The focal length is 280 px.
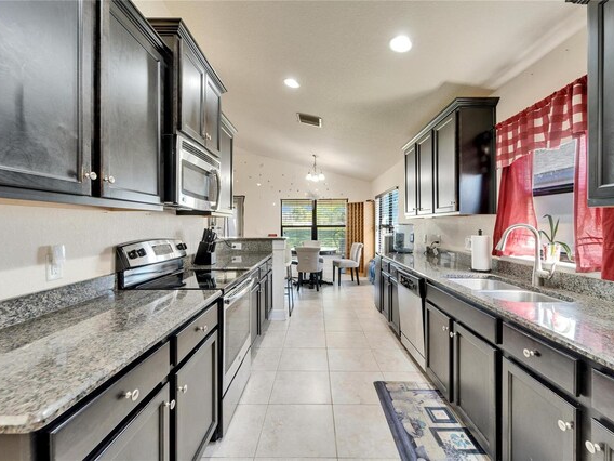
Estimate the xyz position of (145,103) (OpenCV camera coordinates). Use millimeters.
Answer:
(-802, -634, 1438)

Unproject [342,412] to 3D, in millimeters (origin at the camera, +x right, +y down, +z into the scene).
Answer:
(249, 1265, 1953)

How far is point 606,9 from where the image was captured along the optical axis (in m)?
1.07

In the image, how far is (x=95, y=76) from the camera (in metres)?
1.07

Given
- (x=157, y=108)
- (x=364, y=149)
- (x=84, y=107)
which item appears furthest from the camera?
(x=364, y=149)

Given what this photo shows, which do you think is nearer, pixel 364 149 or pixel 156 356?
pixel 156 356

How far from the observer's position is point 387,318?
3.52m

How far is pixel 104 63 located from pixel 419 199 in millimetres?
2897

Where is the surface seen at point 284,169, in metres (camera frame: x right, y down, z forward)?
(-0.54, -1.54, 7.13)

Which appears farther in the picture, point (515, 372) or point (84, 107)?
point (515, 372)

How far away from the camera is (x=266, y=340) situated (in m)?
3.24

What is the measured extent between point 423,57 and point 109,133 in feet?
6.69

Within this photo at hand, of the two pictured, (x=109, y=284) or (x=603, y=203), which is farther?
(x=109, y=284)

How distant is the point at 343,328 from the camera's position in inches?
141

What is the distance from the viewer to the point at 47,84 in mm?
874

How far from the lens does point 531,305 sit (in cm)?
133

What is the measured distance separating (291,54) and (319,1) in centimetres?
67

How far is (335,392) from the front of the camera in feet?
7.19

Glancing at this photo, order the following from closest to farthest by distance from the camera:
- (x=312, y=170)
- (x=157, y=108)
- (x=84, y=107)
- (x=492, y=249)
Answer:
(x=84, y=107) < (x=157, y=108) < (x=492, y=249) < (x=312, y=170)

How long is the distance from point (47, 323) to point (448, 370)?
2164mm

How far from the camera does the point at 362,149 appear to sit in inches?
179

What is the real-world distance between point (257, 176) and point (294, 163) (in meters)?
0.98

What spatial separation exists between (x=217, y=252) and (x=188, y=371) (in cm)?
260
